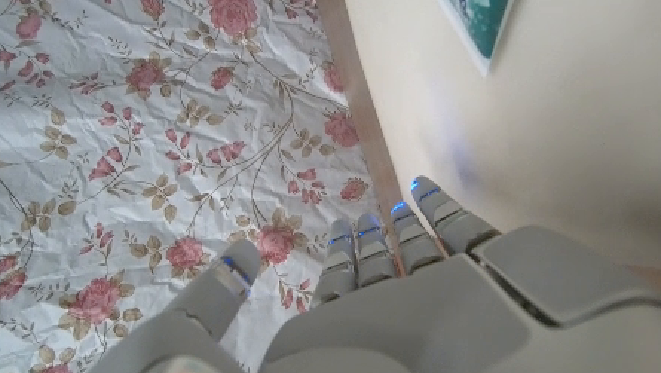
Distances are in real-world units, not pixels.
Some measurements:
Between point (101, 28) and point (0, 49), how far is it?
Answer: About 14.8 centimeters.
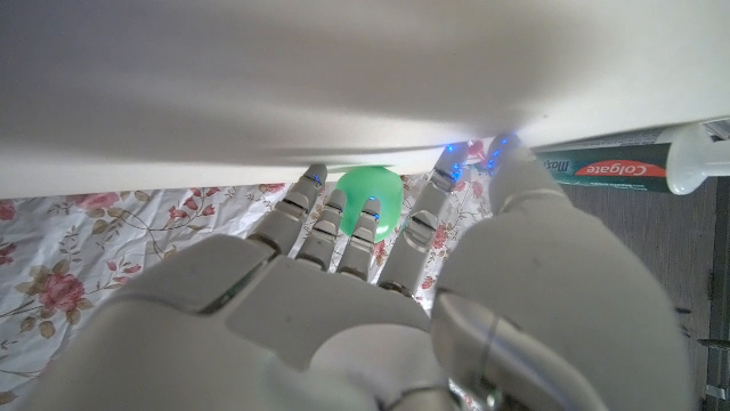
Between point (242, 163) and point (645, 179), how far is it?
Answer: About 24.7 centimeters.
